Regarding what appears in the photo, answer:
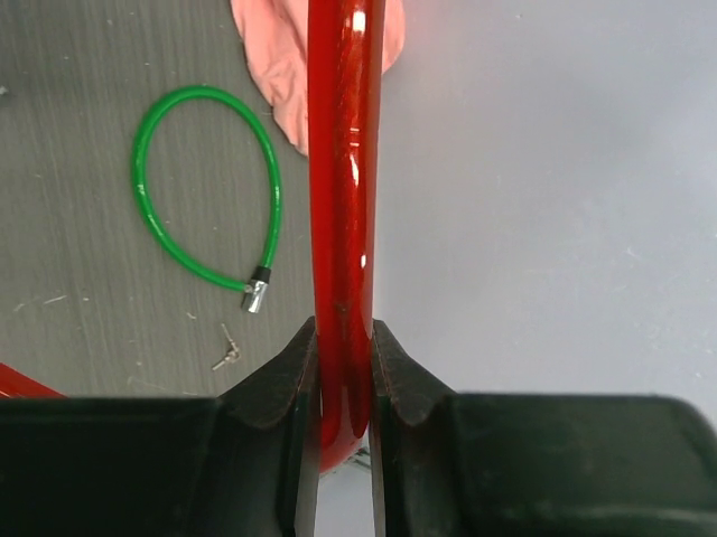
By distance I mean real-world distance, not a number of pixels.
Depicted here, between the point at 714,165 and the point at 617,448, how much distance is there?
563mm

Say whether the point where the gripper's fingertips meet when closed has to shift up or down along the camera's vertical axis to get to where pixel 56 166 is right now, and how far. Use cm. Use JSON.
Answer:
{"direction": "up", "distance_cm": 11.0}

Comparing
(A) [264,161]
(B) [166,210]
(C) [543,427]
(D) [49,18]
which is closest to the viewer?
(C) [543,427]

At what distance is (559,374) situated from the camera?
0.592m

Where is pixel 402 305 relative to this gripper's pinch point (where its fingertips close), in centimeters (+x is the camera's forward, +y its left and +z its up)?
(57.5, -8.5, -3.5)

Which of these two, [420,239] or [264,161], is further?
[420,239]

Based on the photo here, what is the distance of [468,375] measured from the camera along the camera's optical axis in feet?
2.220

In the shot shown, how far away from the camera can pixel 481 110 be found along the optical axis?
584 mm

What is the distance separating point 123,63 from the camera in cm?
40.3

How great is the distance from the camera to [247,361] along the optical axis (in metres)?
0.563

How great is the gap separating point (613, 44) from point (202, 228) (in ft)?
1.643

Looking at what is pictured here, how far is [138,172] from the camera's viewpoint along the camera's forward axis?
41.7 cm

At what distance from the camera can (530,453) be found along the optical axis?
0.032 m

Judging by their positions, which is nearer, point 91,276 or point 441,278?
point 91,276

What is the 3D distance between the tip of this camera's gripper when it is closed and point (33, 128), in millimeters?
358

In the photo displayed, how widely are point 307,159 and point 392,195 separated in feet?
0.517

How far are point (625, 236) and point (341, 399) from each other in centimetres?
51.9

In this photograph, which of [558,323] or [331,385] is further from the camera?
[558,323]

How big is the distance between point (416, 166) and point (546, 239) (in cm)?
21.5

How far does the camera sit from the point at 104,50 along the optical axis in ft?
1.278

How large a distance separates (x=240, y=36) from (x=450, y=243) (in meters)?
0.386

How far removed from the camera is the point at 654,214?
49.1 centimetres

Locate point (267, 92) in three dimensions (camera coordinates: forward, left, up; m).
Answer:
(0.525, 0.102, 0.217)

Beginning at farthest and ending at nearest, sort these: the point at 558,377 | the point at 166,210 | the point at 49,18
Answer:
1. the point at 558,377
2. the point at 166,210
3. the point at 49,18

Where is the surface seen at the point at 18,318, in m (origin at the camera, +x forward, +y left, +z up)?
(0.364, 0.279, -0.037)

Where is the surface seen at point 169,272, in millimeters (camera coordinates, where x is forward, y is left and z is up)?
(465, 194, 1)

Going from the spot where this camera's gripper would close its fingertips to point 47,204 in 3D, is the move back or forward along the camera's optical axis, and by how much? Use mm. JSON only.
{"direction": "forward", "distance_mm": 220}
